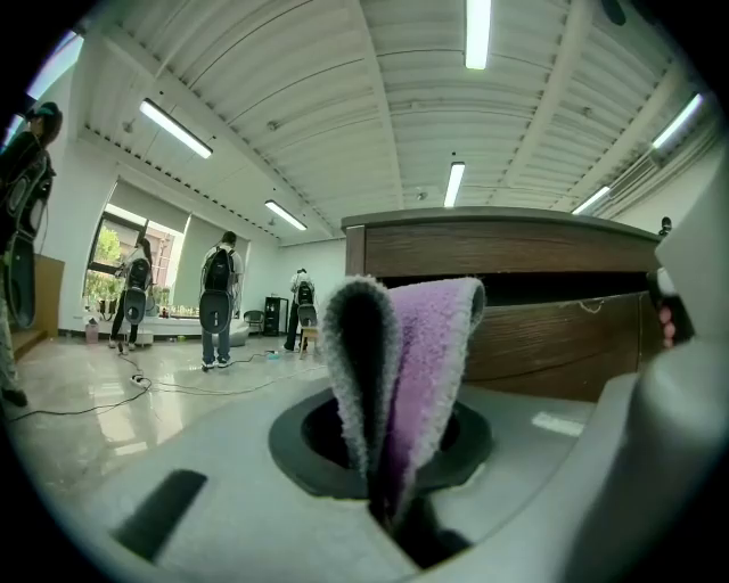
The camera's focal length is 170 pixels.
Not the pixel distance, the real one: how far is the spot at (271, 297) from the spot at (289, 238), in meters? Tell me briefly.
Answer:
Best guess: 1.78 metres.
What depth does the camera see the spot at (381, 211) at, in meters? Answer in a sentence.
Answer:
The camera is 3.67 metres from the spot at (381, 211).
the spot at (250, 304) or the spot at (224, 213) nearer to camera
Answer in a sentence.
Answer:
The spot at (224, 213) is nearer the lens.
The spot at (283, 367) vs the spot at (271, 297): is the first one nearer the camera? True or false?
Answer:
true
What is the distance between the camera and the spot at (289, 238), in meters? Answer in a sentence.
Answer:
I'd estimate 4.67 metres.
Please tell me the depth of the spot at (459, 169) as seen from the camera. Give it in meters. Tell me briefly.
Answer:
1.94 metres.
